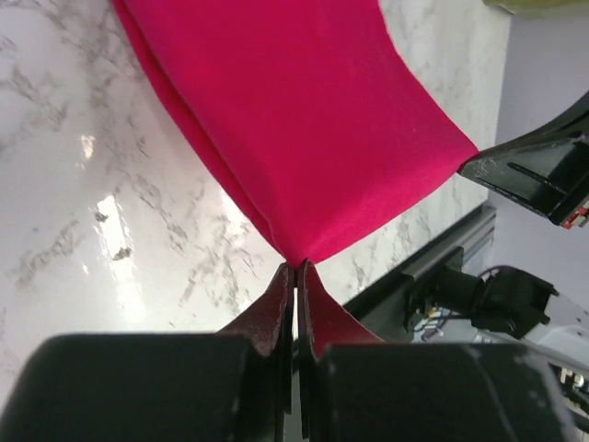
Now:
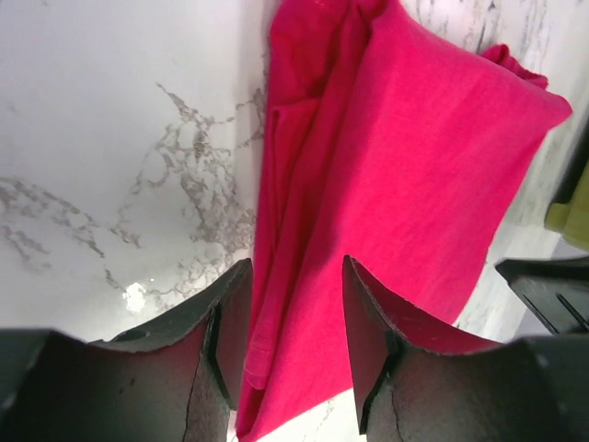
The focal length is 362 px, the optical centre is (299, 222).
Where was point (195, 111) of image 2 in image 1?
out of view
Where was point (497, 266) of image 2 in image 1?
out of view
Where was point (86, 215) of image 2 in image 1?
out of view
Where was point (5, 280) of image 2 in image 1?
out of view
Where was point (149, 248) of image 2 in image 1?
out of view
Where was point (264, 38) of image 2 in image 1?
out of view
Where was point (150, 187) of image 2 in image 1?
out of view
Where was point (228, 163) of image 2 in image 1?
out of view
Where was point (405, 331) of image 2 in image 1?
on the gripper
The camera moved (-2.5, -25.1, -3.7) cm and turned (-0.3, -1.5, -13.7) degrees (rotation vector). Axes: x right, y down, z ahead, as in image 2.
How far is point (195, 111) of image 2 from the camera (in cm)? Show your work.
Same point in image 1: out of view, so can't triangulate
Estimated depth ≈ 12.4 cm
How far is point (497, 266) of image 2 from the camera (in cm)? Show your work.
Same point in image 1: out of view, so can't triangulate
Estimated depth ≈ 33.0 cm
